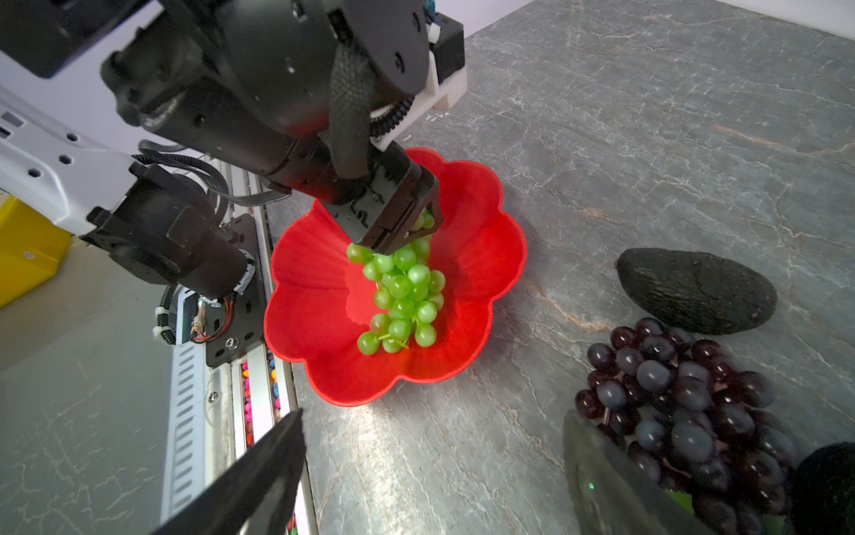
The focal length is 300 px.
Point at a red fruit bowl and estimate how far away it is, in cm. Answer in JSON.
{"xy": [322, 309], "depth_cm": 30.9}
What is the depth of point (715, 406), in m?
0.175
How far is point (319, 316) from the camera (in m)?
0.303
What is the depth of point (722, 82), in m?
0.352
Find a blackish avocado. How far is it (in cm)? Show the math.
Position in the image: (702, 292)
Edges: (688, 330), (701, 252)
Size in the image = sqrt((701 - 688)**2 + (330 - 252)**2) = 79 px
Actual size ~ 5.4 cm
Depth = focal length * actual size / size in the image = 300 * 5.4 / 79 = 20.5 cm
